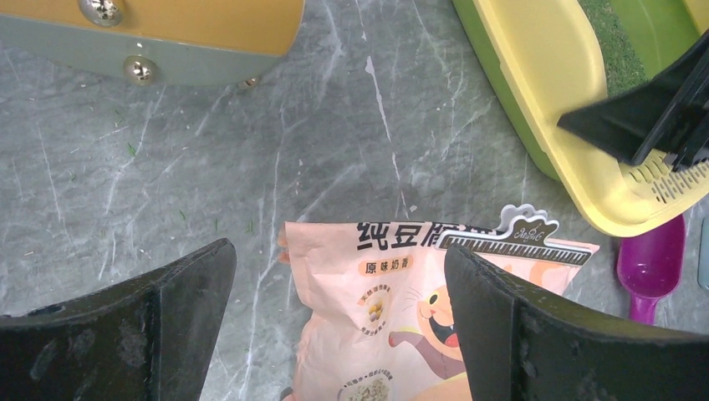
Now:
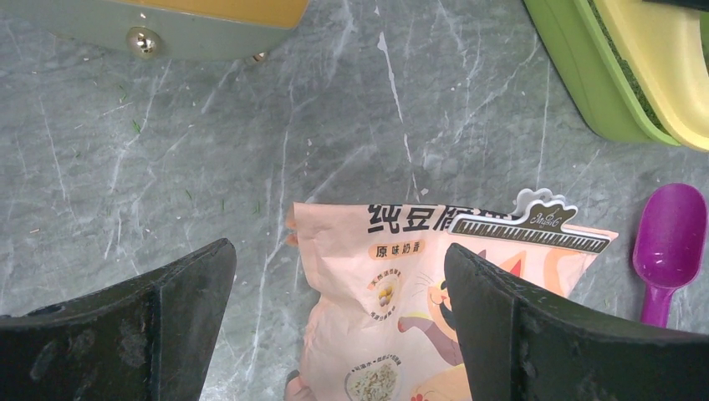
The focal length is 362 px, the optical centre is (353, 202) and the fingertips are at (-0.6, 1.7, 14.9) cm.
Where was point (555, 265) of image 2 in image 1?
[540, 277]
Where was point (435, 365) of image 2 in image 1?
[426, 379]
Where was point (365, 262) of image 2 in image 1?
[355, 279]
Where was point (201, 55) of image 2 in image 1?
[195, 81]
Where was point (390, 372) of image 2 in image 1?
[381, 387]
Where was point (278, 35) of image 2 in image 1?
[270, 61]
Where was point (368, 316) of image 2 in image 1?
[359, 331]
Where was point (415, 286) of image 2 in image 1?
[404, 301]
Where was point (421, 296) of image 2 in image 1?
[411, 310]
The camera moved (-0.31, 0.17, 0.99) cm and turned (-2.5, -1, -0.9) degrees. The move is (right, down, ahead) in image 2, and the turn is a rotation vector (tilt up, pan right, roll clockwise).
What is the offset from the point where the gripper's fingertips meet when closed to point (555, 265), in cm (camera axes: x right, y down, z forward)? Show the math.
Match in image 1: (540, 277)
Lens distortion: small
With the camera's turn undone = (540, 277) rotated by (2.5, 1, 0.9) degrees = (545, 264)
Parallax in x = 545 - 555 = -10 px
Pixels from centre = 545 - 353 = 192 px
Depth = (focal length · move right - pixels from centre · move ahead) / parallax = (362 · (-0.31) - 192 · 0.99) / (-10) = (-112.22 - 190.08) / (-10) = -302.3 / (-10) = 30.2 cm
Right of the camera ≈ 17.0 cm
Down from the camera ≈ 5.3 cm
From the fingertips = (right, down, depth) - fingertips = (17.0, 5.3, 30.2) - (-0.6, 1.7, 14.9) = (17.6, 3.6, 15.3) cm
Is that point where the fingertips would close? no
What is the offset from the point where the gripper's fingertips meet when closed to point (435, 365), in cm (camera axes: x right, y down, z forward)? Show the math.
Match in image 1: (426, 379)
Lens distortion: small
With the camera's turn undone = (426, 379) rotated by (2.5, 1, 0.9) degrees = (428, 362)
Parallax in x = 428 - 435 = -7 px, too small to triangulate
Estimated depth ≈ 29.3 cm
Right of the camera = (x - centre x) · depth / focal length = (435 - 353) · 29.3 / 362 = 6.6 cm
Down from the camera = (y - centre y) · depth / focal length = (365 - 202) · 29.3 / 362 = 13.2 cm
From the fingertips = (right, down, depth) - fingertips = (6.6, 13.2, 29.3) - (-0.6, 1.7, 14.9) = (7.2, 11.5, 14.4) cm
Is that point where the fingertips would close? no
